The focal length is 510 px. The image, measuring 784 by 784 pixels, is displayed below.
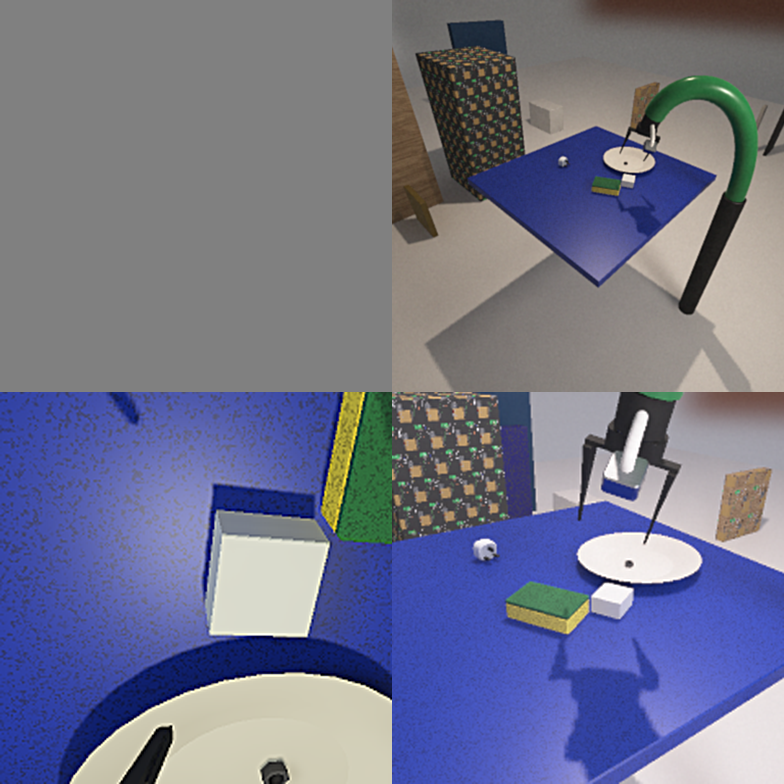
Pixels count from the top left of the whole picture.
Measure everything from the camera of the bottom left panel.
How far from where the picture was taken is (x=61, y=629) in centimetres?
27.6

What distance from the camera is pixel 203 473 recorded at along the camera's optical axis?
23.8cm

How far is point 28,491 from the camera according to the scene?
240 mm

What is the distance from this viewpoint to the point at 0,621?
0.272 meters

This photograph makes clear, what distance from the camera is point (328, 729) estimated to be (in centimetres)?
32.2

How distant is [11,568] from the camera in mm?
258

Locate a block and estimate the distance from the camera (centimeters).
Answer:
(264,574), 23.3 centimeters

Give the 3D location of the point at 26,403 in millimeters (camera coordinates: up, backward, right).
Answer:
(72, -222, -64)

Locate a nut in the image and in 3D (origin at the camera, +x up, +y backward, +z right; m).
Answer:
(275,775), at (-0.127, -0.339, 0.054)

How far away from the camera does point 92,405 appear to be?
223 mm

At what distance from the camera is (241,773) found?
33.6cm
